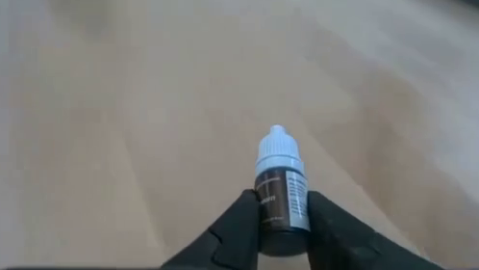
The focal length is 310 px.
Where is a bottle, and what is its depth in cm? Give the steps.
Location: (281, 183)
Opposite edges: (255, 191), (307, 189)
Size in pixels = √((307 - 255)² + (191 - 189)²) = 52 px
Real size ≈ 1.7 cm
Distance = focal length · real size / size in pixels = 310 · 1.7 / 52 = 10.1 cm
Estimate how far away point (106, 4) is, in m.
0.276
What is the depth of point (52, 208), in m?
0.131
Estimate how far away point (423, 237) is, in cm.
13.6
